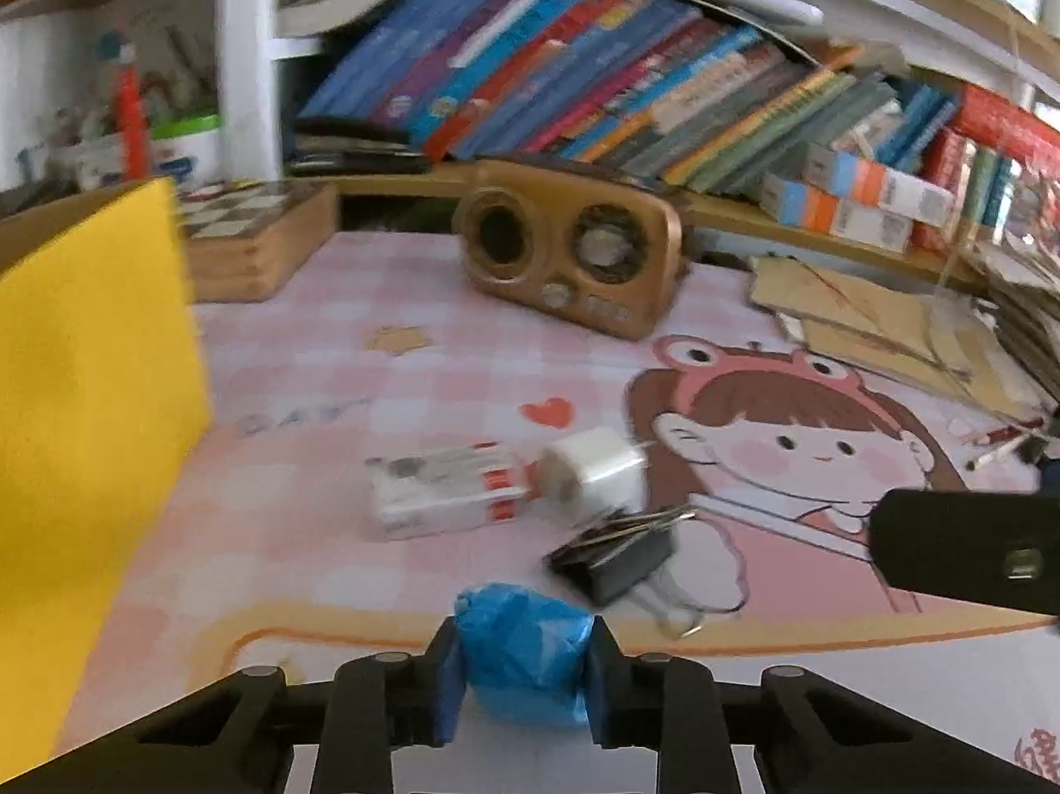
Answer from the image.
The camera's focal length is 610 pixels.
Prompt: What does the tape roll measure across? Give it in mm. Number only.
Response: 40

